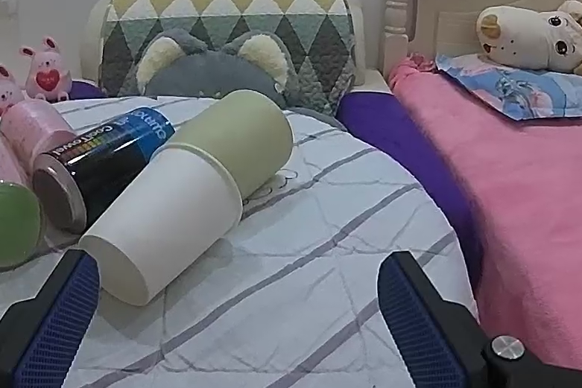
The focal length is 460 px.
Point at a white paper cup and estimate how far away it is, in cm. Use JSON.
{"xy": [165, 229], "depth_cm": 24.7}
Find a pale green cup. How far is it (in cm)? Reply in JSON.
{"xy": [244, 141], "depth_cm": 33.6}
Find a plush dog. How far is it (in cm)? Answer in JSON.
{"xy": [572, 42], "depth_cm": 97.5}
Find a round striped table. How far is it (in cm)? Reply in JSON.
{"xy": [244, 373], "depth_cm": 20.2}
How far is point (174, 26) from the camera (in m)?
1.156
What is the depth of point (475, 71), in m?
1.052
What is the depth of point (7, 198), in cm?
26.3
